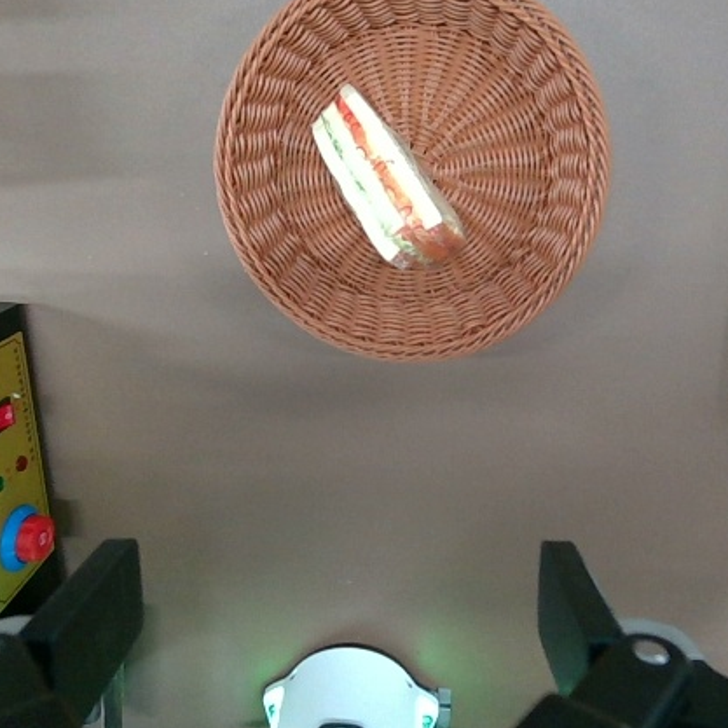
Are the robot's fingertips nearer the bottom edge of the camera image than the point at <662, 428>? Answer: Yes.
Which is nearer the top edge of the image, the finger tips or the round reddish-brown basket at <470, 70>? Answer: The round reddish-brown basket at <470, 70> is nearer the top of the image than the finger tips.
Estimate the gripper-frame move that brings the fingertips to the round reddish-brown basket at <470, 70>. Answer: Go 7.1 centimeters to the right, 19.1 centimeters up and 38.8 centimeters forward.
